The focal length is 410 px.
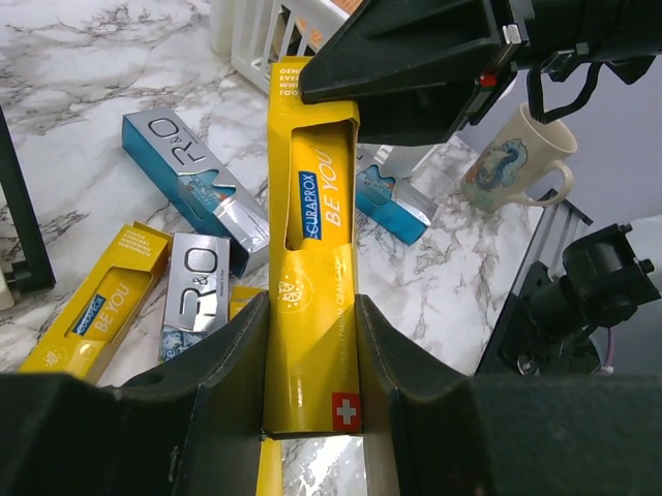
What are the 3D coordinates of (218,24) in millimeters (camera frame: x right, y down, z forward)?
(-148, -295, 517)

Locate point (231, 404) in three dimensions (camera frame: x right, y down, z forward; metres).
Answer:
(-0.022, 0.033, 0.087)

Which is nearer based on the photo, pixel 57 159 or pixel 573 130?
pixel 57 159

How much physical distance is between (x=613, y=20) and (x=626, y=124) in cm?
54.6

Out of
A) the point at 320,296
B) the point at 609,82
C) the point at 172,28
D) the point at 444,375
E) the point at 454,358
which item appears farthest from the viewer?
the point at 609,82

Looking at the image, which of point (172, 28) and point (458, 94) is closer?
point (458, 94)

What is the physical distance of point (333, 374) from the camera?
0.12m

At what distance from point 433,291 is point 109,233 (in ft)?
1.12

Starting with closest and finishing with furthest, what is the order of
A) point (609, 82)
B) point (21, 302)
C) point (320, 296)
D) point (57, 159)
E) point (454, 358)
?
point (320, 296) → point (21, 302) → point (57, 159) → point (454, 358) → point (609, 82)

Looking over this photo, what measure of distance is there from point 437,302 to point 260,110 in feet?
1.08

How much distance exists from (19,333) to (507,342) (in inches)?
18.29

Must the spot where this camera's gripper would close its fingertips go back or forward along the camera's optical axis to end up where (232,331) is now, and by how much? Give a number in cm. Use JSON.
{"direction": "back", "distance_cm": 4.3}

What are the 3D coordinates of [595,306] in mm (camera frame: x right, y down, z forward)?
(273, 56, 419)

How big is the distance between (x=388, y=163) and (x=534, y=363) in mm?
293

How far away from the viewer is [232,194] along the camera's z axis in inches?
14.91

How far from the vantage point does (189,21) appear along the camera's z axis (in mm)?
574

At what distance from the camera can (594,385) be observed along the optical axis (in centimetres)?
3.2

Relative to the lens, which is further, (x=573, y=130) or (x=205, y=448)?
(x=573, y=130)

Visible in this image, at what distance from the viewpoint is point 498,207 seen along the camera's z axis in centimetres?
59.9

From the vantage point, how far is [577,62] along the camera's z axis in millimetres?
207

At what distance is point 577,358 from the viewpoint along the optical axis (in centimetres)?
50.9

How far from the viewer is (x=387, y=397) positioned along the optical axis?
6.5 cm

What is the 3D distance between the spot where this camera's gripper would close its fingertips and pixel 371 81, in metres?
0.10

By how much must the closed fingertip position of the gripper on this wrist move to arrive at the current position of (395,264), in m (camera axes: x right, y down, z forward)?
(0.078, -0.006, 0.324)

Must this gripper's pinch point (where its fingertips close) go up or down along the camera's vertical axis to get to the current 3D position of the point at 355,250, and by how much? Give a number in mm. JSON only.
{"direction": "up", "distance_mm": 20}

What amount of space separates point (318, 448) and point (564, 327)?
0.33m

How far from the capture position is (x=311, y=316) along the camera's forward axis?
132mm
